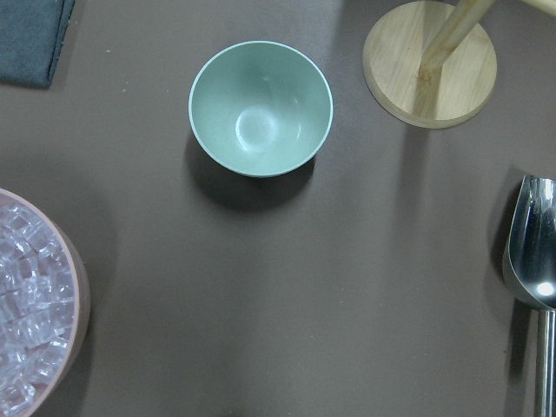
(1) What's the distance between the spot at pixel column 115, row 140 and the spot at pixel column 342, row 239? I need it in inches. Round it. Leave out the unit.
Solution: 10
(2) What is the true 3D distance from the spot at pixel column 529, row 224 to the spot at pixel column 204, row 301? I need it in inches. Round it. Leave out the unit.
Solution: 13
(3) Find the depth of the spot at pixel column 342, row 239. I need it in inches. Round it. Leave out the unit.
Solution: 16
(4) Depth to the spot at pixel column 115, row 140, please. I need it in inches. Round it. Leave out the unit.
Solution: 16
(5) Straight-line distance, the spot at pixel column 307, row 250 to the spot at pixel column 115, row 100? I need it in inches. Round it. Leave out the unit.
Solution: 10
(6) What's the distance to the spot at pixel column 204, row 301 from the camera position? I need it in inches. Round it. Leave out the unit.
Solution: 15
(7) Quick one: depth of the spot at pixel column 153, row 372? I need it in inches. Round it. Leave out the unit.
Solution: 15
(8) Estimate depth: the spot at pixel column 115, row 100. I need it in inches. Round it. Leave out the unit.
Solution: 17
